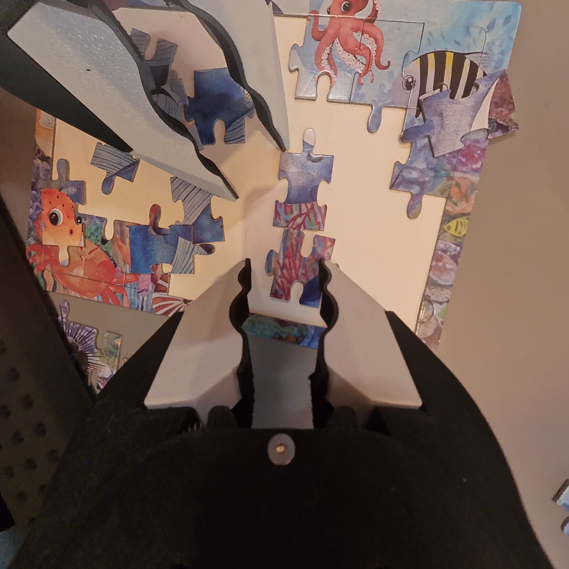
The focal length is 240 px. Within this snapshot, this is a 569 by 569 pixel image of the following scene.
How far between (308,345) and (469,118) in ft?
0.549

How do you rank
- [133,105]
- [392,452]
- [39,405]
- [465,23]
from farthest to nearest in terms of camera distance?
[39,405] → [465,23] → [133,105] → [392,452]

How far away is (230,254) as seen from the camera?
16.6cm

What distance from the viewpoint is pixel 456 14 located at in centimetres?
13.7

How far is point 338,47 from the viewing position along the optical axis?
0.479 feet

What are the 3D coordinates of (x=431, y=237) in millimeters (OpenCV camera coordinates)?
(91, -29, 148)

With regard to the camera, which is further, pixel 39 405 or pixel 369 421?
pixel 39 405

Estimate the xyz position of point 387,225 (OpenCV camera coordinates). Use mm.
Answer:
(65, -37, 151)

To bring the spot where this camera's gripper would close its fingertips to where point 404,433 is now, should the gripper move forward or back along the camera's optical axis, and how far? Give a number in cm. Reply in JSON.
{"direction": "back", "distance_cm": 9.7}

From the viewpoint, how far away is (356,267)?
155 mm

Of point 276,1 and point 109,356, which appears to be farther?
point 109,356

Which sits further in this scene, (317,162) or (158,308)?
(158,308)

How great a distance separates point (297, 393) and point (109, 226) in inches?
7.19

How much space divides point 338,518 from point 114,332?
0.198 m

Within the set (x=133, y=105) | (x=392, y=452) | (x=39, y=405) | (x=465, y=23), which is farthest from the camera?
(x=39, y=405)

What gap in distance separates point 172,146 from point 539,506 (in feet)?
0.974

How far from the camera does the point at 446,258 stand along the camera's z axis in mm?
148

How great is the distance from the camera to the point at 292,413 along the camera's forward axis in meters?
0.168

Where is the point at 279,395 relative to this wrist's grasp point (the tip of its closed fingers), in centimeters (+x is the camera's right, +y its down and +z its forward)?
(-0.4, 9.3, 1.6)

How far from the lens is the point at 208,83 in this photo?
0.157 metres

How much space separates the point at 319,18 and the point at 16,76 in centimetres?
16.0

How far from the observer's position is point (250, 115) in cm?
15.6

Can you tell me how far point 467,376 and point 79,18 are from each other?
0.783 ft

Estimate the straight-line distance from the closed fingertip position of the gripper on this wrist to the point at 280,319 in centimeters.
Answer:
4.1

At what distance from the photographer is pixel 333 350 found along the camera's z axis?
7.7 cm

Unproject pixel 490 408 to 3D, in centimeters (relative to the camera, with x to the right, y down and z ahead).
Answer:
(13.0, 7.8, 15.0)

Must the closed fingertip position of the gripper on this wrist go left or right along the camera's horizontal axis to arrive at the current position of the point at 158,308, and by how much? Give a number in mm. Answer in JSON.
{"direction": "left", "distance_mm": 93}
